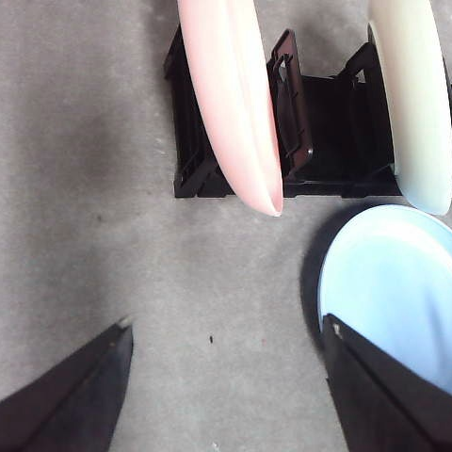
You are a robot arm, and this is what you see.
Say whether the cream plate at (413, 104) is left of the gripper. Yes or no?
no
Measure the sideways offset of the rack at (334, 121) from the jaws. Answer in inches.
3.9 inches right
Along the gripper's pointing direction, would the rack at (334, 121) lie beyond a 6.3 inches advance? Yes or no?
yes
What forward advance puts the fingertips level with the cream plate at (413, 104) (inches)?
approximately 7.1 inches
How far do I need to slide sideways to line up with the blue plate at (410, 301) (inches)?
6.5 inches right
